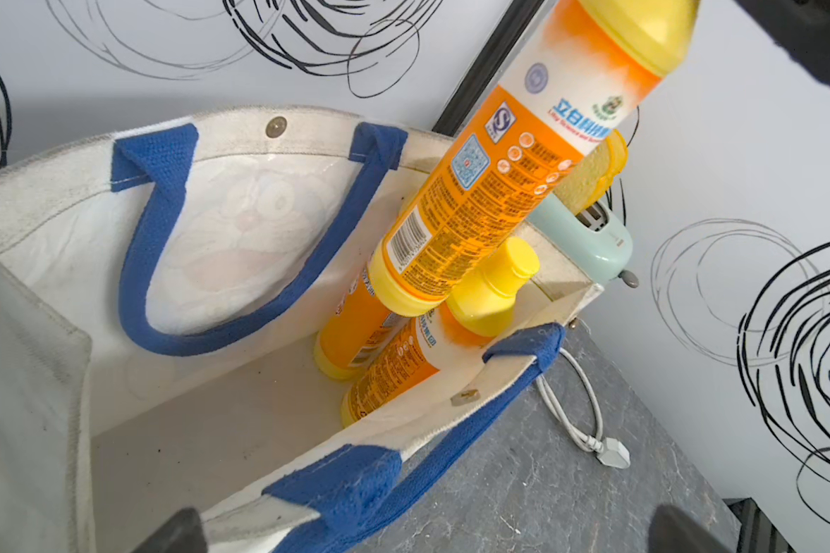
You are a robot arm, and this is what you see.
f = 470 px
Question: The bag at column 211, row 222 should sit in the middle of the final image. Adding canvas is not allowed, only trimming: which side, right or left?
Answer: Right.

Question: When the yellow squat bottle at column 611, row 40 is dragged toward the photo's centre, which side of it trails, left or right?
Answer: Right.

